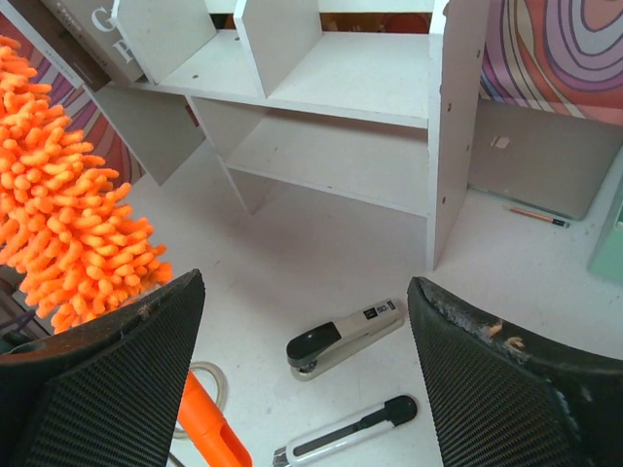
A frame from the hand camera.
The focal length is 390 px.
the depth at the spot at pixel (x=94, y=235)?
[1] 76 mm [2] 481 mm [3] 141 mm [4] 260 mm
[4] 260 mm
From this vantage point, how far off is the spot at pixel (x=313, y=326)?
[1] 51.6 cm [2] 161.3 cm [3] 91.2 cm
[1] 51.6 cm
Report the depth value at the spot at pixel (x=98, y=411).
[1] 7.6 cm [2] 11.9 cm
[1] 7.6 cm
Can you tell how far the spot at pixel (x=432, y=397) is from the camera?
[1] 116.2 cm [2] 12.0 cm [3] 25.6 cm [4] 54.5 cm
[2] 12.0 cm
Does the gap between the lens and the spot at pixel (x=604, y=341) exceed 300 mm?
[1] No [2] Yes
[2] Yes
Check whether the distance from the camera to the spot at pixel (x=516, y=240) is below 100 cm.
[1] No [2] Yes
[2] Yes
